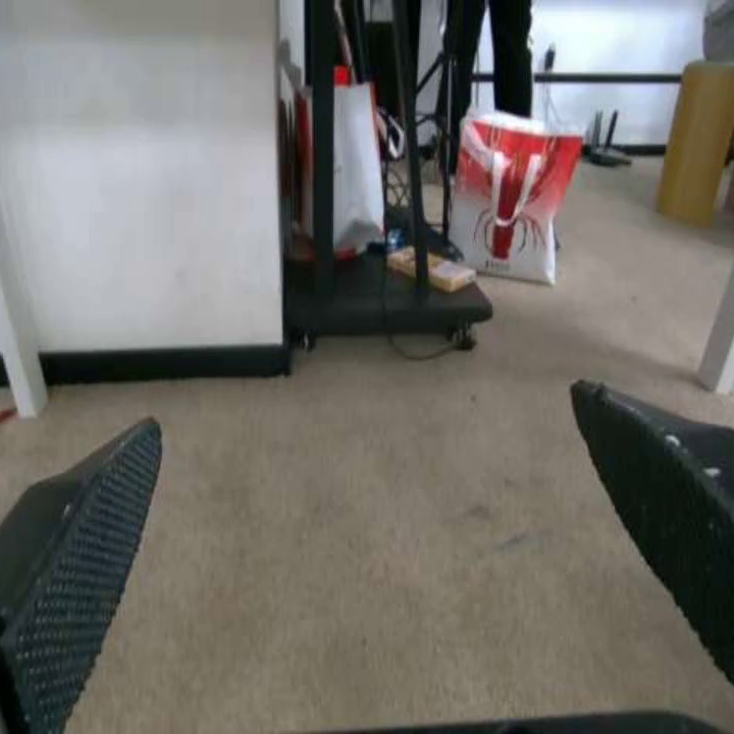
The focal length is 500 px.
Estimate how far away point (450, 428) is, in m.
0.81
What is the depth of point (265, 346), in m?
0.91
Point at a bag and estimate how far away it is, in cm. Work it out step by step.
Location: (516, 164)
Edge pixels: (455, 185), (557, 206)
Apparent size = sqrt((557 - 455)^2 + (206 - 185)^2) = 104 px
Actual size: about 25.1 cm
Distance from the camera = focal length * actual size / apparent size = 500 * 25.1 / 104 = 120.7 cm
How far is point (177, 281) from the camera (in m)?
0.85
